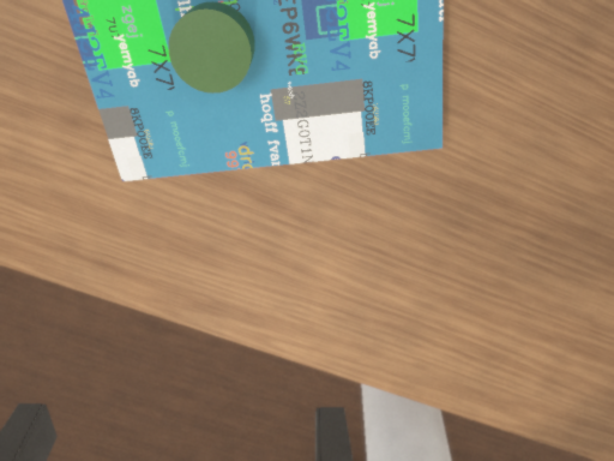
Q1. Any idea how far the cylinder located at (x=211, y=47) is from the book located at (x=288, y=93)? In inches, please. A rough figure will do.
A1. Close to 2 inches.

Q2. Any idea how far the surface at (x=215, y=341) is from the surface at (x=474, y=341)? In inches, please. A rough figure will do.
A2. Close to 52 inches.

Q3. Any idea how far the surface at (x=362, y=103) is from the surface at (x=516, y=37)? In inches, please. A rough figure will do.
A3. Close to 4 inches.

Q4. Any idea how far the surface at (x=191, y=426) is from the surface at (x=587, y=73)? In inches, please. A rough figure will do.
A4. Close to 72 inches.

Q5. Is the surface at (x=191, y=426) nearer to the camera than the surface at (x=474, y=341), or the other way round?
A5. the surface at (x=474, y=341)

